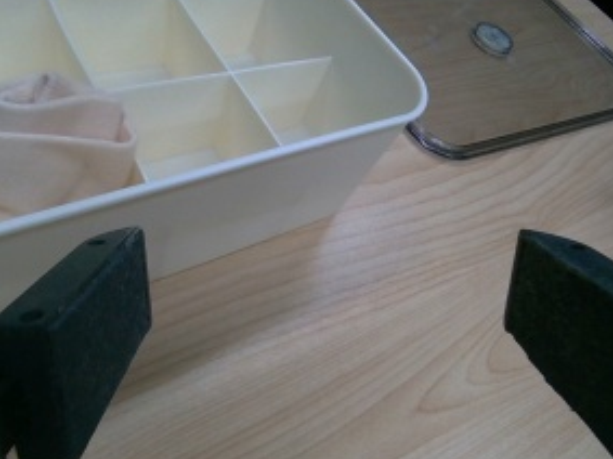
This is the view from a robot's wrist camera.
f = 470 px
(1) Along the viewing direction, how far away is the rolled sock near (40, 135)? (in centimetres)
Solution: 13.6
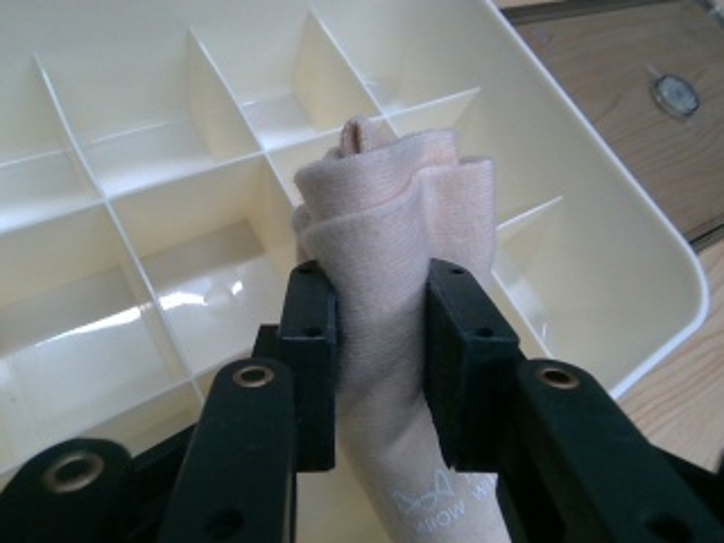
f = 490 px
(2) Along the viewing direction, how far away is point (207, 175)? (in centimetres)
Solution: 16.6
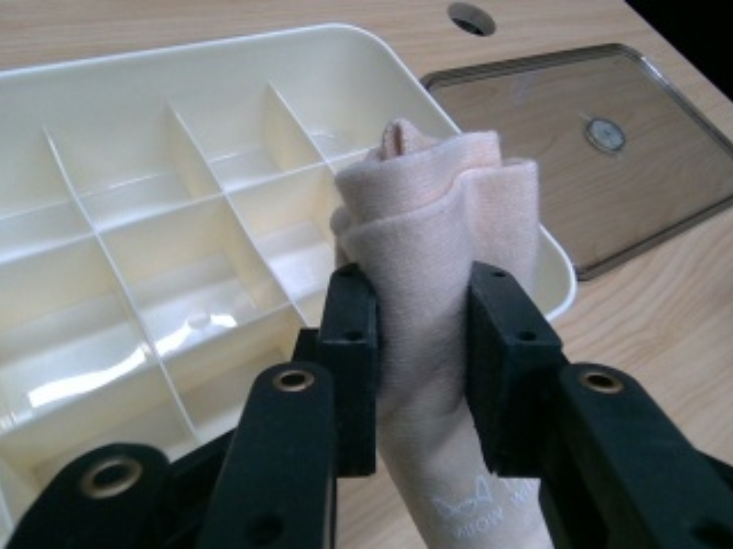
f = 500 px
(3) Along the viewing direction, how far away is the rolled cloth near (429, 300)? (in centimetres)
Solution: 9.1
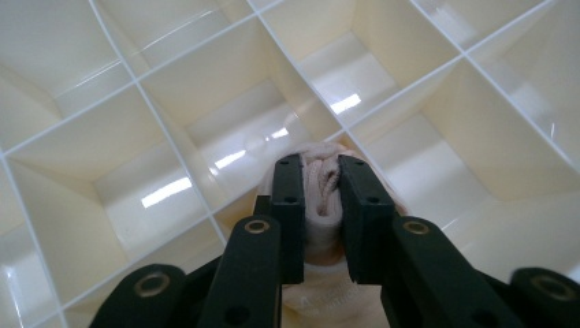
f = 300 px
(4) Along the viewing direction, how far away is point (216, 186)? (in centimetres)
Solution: 14.7
